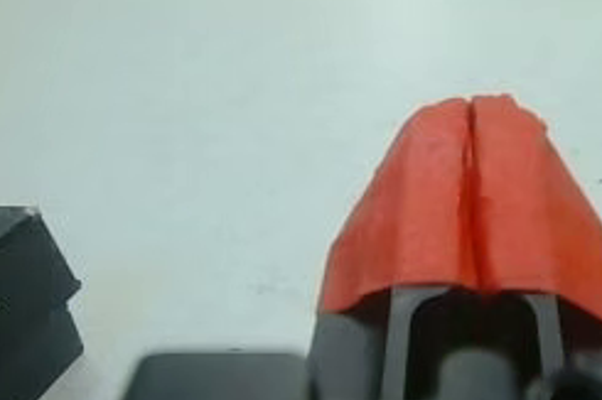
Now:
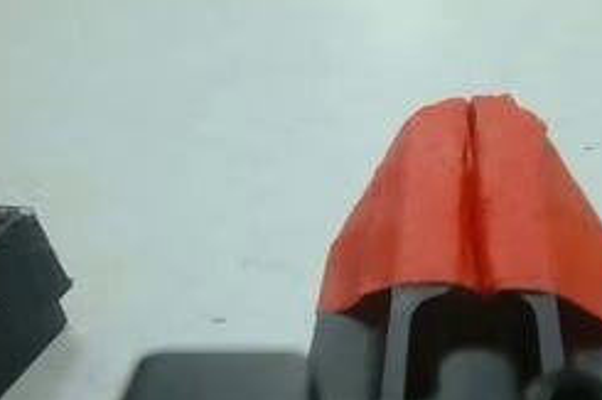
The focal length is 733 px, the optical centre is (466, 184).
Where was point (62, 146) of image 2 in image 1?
[78, 163]
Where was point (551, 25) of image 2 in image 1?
[563, 53]
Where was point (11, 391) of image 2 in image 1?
out of view
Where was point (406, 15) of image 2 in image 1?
[419, 39]
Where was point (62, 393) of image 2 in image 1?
out of view
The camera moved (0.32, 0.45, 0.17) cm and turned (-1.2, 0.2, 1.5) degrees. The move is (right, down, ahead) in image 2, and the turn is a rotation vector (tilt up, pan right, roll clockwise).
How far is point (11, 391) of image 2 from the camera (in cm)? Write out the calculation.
Match in image 1: out of view, so can't triangulate
Depth ≈ 17.5 cm
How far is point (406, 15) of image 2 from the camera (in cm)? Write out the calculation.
Match in image 1: (419, 39)
Lens distortion: small
Corrected for the turn = (419, 39) rotated by (1.2, -0.2, -1.5) degrees = (412, 24)
Shift in y = 24 - 15 = 9 px, too small to triangulate
Depth ≈ 38.7 cm
